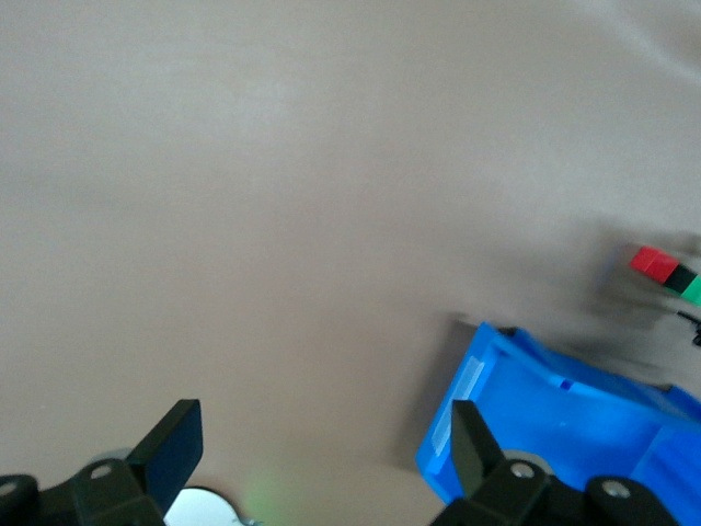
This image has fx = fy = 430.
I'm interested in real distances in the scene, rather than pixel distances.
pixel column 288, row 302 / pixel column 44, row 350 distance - 38.2 cm
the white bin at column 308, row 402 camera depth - No white bin in this image
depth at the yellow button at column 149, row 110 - Not in this picture
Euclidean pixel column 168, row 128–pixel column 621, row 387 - 69.1 cm
